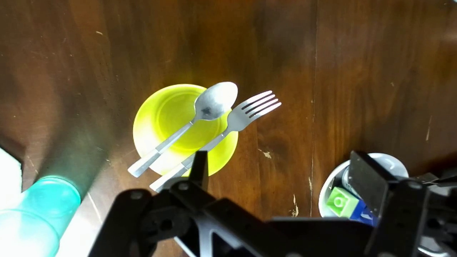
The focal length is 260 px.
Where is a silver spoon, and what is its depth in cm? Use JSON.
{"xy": [215, 101], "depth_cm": 27.5}
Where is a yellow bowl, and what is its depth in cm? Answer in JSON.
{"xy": [165, 111], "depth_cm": 33.9}
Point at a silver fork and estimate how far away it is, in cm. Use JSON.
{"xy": [259, 104], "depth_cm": 29.2}
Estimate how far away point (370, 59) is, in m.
0.346
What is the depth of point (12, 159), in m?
0.341
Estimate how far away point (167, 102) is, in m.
0.335
